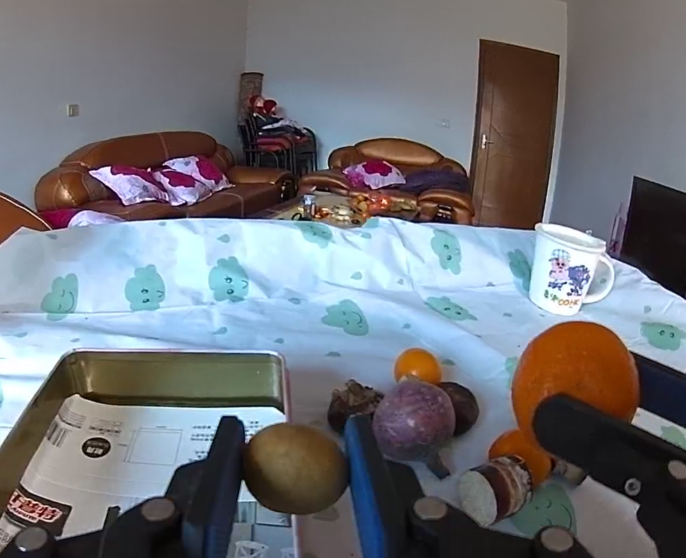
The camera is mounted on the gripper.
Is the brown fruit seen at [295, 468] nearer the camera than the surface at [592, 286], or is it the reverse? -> the brown fruit seen at [295, 468]
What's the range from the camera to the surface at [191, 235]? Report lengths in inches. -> 18.3 inches
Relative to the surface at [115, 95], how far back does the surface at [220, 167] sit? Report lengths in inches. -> 33.0 inches
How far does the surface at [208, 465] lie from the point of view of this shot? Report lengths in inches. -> 3.4 inches
